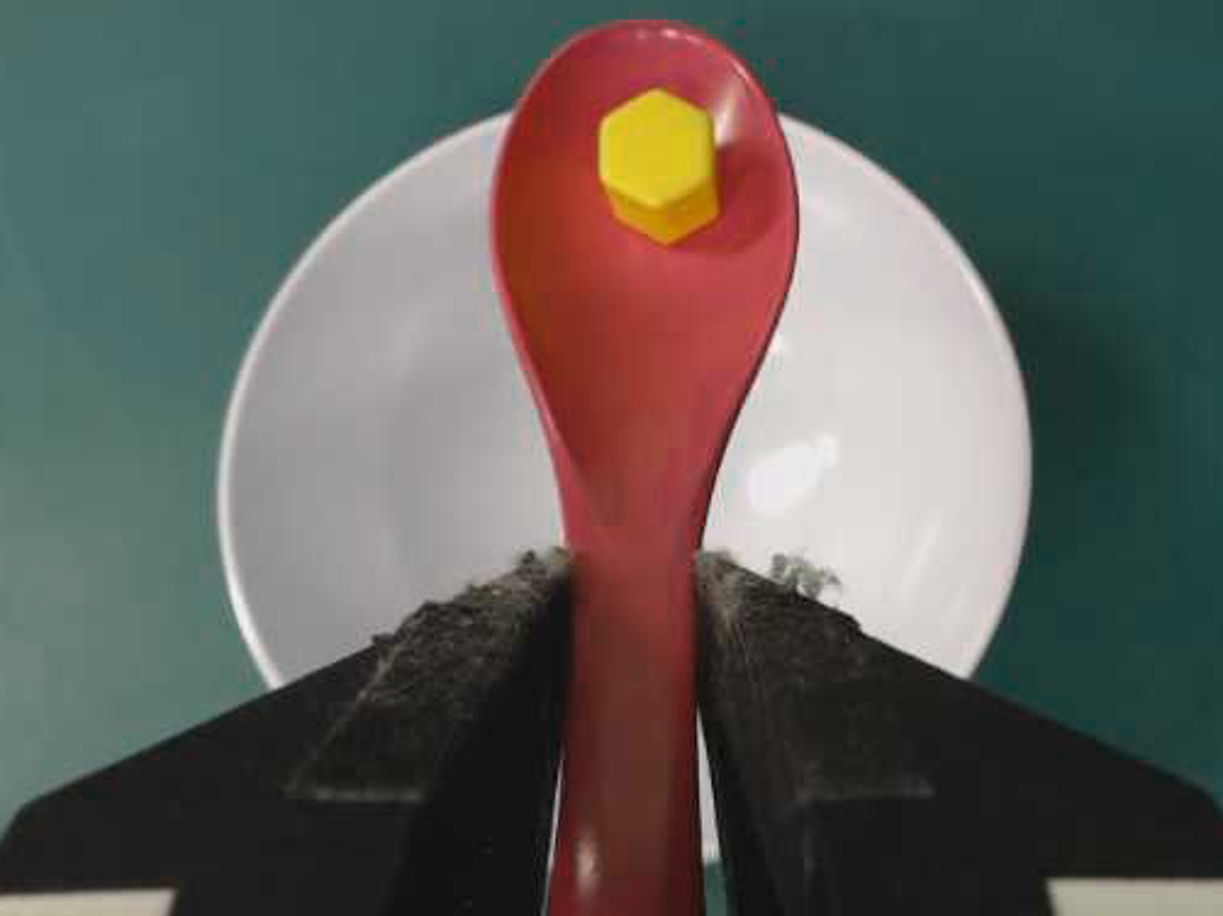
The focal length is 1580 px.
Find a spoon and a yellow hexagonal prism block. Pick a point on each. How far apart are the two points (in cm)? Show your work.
Spoon: at (646, 305), depth ~ 17.6 cm
Yellow hexagonal prism block: at (661, 166), depth ~ 17.5 cm
Difference in the image plane ~ 1.5 cm
Depth difference = 17.6 - 17.5 = 0.1 cm
Straight-line distance = sqrt(difference in the image plane**2 + depth difference**2) = sqrt(1.5**2 + 0.1**2) = 1.5 cm
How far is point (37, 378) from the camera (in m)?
0.394
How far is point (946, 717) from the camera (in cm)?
10.4
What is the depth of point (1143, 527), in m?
0.350
